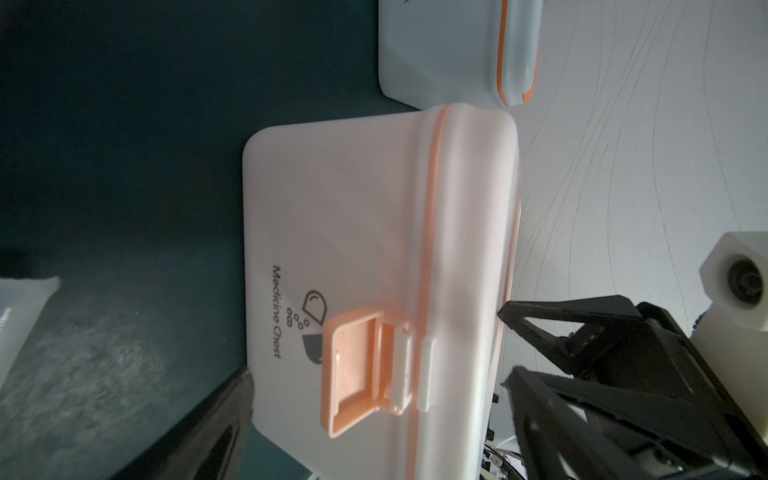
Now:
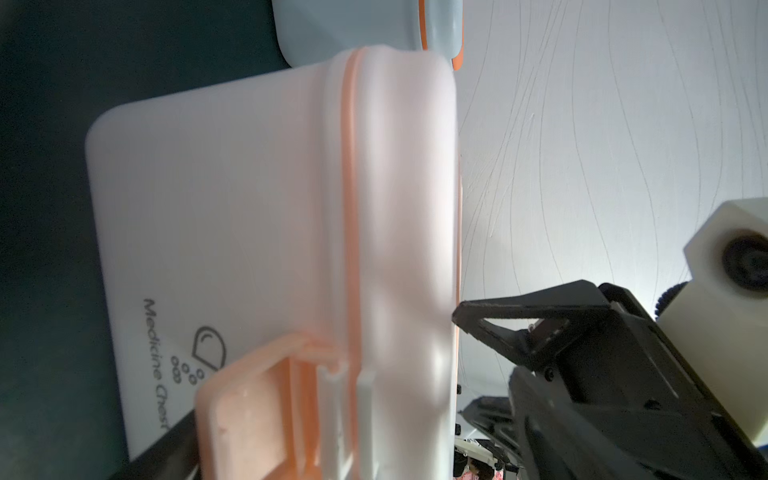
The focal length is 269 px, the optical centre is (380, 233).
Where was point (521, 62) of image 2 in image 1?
[598, 91]
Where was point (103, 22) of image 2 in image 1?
[289, 73]
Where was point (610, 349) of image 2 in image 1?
[637, 353]
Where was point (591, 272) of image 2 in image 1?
hidden
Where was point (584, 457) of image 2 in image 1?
on the gripper
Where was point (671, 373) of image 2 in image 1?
[689, 376]
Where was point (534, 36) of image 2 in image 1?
[615, 66]
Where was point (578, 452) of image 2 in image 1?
on the gripper
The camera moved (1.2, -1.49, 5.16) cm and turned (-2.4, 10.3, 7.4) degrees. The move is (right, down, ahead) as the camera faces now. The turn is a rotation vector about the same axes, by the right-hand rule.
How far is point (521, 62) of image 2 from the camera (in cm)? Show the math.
Match in image 1: (598, 91)
Lens distortion: small, but non-square pixels can throw off triangulation
Depth by eye ~ 57.3 cm
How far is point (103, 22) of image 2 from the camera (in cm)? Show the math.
Match in image 1: (289, 73)
Lens distortion: small, but non-square pixels can throw off triangulation
Depth by eye ~ 11.8 cm
